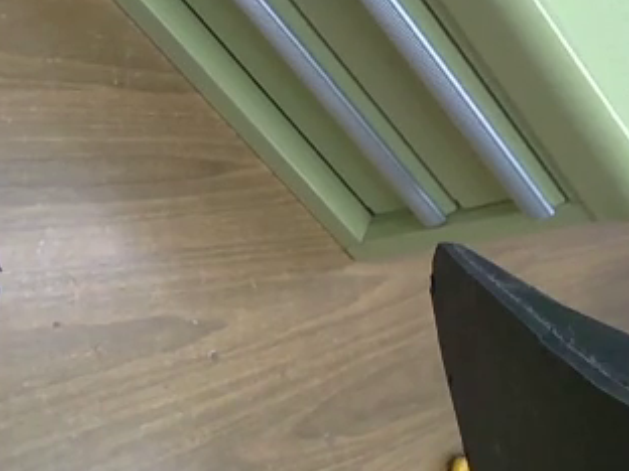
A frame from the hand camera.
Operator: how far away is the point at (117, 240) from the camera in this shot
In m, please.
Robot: 0.361 meters.
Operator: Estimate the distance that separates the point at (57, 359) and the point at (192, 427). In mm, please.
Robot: 79 millimeters.
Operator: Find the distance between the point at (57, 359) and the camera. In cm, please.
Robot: 33.1 centimeters.
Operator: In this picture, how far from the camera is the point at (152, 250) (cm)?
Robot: 37.5 centimeters.
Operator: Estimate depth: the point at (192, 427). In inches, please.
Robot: 14.9 inches.
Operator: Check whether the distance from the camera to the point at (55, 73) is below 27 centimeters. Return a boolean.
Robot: False
